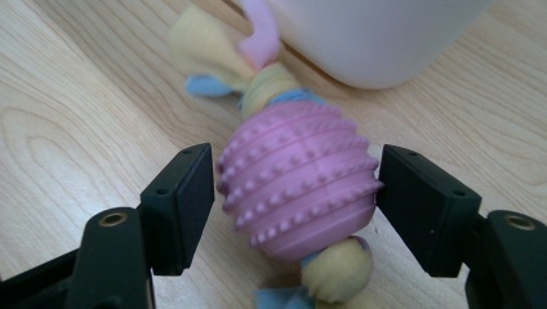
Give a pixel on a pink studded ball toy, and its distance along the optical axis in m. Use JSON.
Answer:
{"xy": [299, 179], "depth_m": 0.076}

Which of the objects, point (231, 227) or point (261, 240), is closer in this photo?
point (261, 240)

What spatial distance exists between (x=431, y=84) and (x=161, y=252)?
0.507ft

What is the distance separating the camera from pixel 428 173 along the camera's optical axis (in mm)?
78

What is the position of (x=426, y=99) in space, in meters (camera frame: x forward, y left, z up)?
(0.150, -0.082, 0.029)

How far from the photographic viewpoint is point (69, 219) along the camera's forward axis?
0.408 feet

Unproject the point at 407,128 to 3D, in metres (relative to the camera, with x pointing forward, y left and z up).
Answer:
(0.145, -0.069, 0.014)

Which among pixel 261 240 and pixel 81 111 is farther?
pixel 81 111

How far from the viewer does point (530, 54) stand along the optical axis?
0.529ft

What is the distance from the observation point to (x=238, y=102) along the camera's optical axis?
0.145 metres

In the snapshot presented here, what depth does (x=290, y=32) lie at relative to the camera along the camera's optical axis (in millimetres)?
133

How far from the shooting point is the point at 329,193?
76mm

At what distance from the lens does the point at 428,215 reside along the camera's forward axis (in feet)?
0.241

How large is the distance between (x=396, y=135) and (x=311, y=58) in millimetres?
58

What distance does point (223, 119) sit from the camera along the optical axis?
0.467 feet

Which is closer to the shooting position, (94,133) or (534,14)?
(94,133)

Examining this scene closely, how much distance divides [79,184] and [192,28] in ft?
0.292

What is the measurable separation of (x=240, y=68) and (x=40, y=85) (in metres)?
0.114
